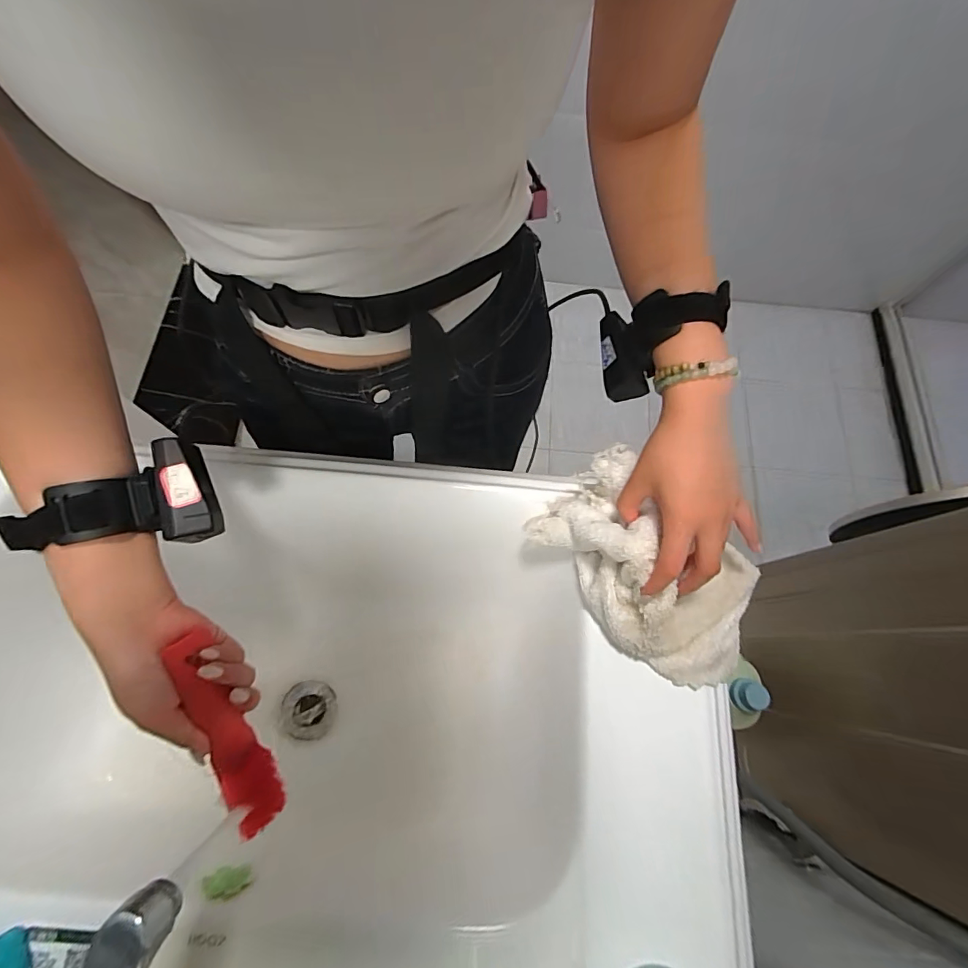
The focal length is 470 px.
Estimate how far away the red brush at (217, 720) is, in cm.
34.3
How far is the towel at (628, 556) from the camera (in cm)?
39.7
